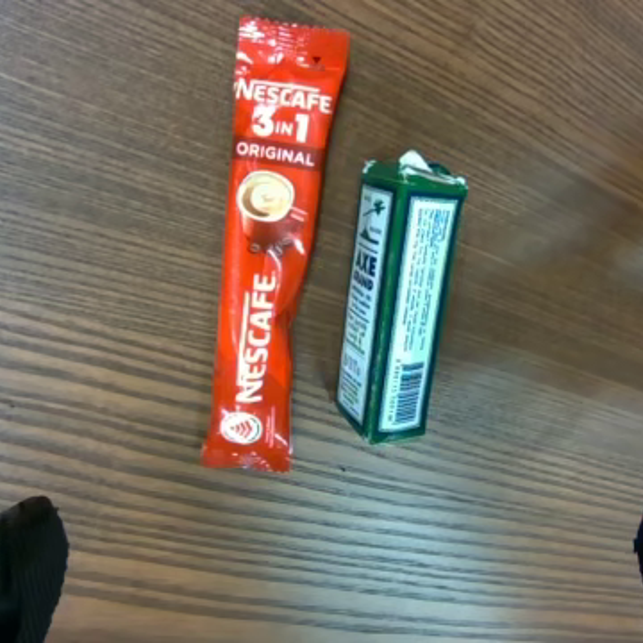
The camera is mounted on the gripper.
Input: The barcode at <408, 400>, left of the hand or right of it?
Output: Right.
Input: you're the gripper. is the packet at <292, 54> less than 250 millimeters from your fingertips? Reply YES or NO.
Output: YES
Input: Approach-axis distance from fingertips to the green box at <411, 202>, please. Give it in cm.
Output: Around 11.0 centimeters forward.
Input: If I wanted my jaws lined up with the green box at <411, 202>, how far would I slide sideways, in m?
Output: Close to 0.018 meters to the right.
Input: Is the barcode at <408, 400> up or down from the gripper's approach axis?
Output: Move down.
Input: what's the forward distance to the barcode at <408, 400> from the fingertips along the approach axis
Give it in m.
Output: 0.106 meters in the pointing direction.
